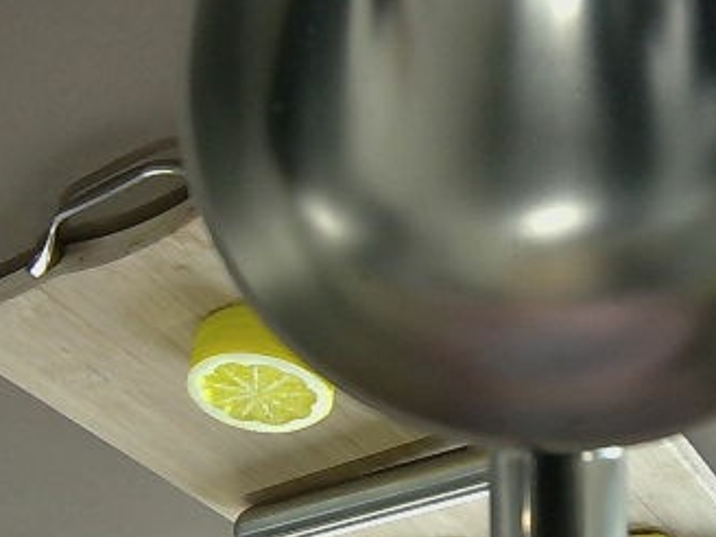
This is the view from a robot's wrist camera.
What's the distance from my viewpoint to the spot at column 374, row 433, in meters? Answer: Around 0.464m.
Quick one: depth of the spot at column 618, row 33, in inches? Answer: Looks like 3.8in.
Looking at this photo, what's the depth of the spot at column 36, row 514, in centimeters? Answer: Approximately 59.5cm.
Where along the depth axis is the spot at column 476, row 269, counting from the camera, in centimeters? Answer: About 10.0cm from the camera.
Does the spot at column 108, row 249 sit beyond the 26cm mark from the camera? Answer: yes
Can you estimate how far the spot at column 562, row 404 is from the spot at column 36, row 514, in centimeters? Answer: Around 54.9cm.
